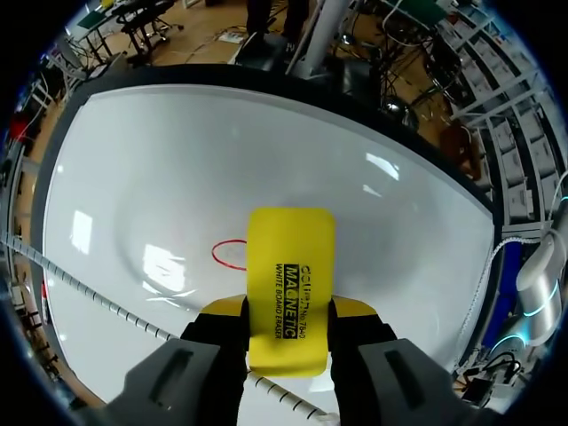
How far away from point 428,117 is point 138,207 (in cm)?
188.9

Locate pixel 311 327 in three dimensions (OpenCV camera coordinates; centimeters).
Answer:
(1.2, 5.8, 8.7)

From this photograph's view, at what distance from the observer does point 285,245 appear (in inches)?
3.66

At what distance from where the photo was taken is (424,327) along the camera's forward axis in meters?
0.175

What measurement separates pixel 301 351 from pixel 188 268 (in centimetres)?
11.3

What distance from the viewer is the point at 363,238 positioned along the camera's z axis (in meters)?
0.168

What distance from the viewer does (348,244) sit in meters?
0.165

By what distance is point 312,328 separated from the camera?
3.40 inches

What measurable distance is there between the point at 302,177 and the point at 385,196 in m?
0.091

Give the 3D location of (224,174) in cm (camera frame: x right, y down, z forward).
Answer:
(-5.5, -3.7, 15.3)

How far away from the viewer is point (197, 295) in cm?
13.9

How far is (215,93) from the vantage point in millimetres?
157

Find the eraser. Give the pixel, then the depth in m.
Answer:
[290, 284], 0.090 m

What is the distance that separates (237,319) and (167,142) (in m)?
0.170

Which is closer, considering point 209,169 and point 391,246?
point 209,169

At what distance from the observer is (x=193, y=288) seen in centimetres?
14.0

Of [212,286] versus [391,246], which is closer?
[212,286]

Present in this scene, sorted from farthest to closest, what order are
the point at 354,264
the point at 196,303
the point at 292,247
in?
the point at 354,264
the point at 196,303
the point at 292,247
